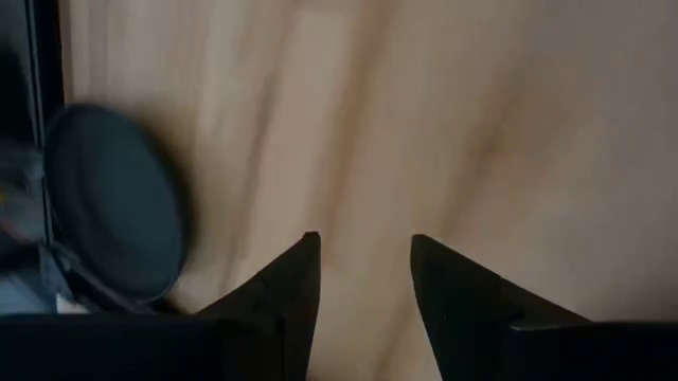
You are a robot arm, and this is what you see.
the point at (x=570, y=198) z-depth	177 millimetres
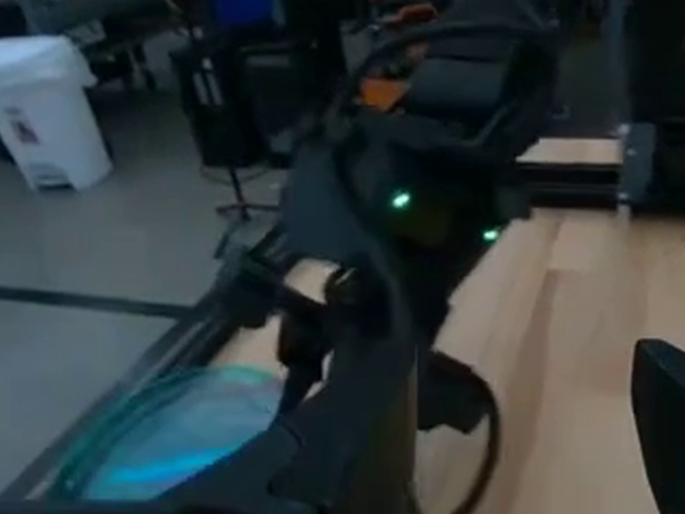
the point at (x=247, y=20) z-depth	3786 millimetres
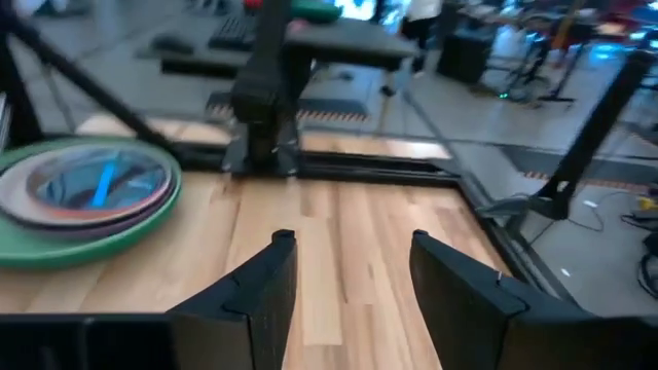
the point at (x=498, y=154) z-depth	2880 millimetres
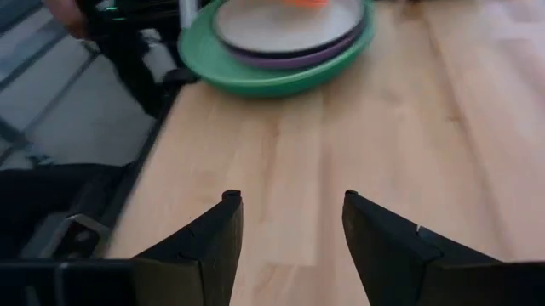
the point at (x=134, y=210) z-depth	282 millimetres
